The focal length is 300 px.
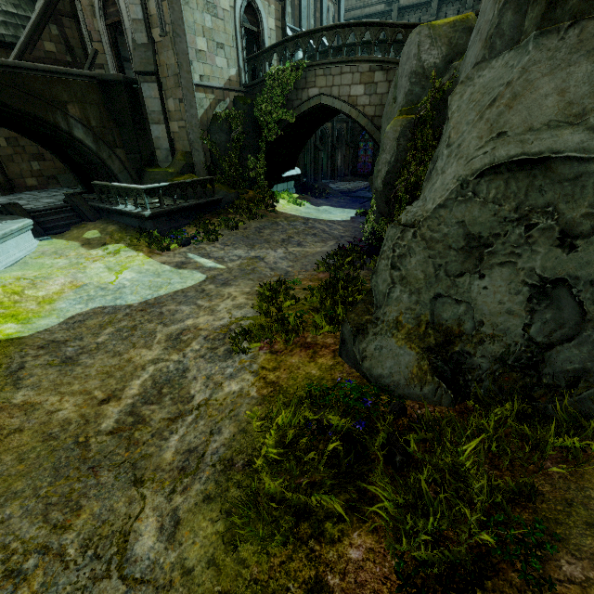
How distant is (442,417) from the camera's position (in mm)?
3475

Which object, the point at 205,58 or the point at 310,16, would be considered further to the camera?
the point at 310,16

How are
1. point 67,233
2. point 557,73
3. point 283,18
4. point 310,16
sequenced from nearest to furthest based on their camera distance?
point 557,73, point 67,233, point 283,18, point 310,16

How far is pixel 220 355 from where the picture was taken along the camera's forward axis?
5992 millimetres

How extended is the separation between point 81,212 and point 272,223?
27.9 ft

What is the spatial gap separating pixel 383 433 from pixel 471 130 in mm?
4016

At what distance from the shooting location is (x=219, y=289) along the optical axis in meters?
8.58

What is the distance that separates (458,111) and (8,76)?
1465cm

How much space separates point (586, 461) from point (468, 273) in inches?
92.9

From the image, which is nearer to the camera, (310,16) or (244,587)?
(244,587)

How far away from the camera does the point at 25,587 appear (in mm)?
2988

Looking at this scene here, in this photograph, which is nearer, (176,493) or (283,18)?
(176,493)

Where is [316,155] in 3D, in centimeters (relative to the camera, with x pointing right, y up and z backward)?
(165, 1226, -2573)

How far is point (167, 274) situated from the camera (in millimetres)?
9453

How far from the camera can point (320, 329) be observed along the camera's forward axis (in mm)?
5496

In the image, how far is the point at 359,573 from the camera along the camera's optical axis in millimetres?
2523

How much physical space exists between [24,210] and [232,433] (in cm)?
1362

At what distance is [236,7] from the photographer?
1434 centimetres

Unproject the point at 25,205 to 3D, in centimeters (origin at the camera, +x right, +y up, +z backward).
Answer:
(-1230, 414, -1345)

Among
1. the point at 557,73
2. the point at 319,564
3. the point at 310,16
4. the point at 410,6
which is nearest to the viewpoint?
the point at 319,564

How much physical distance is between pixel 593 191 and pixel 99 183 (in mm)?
15346

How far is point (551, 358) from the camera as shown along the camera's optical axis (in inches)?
127

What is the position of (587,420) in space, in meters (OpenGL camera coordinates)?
(2.76, -1.18, -2.82)
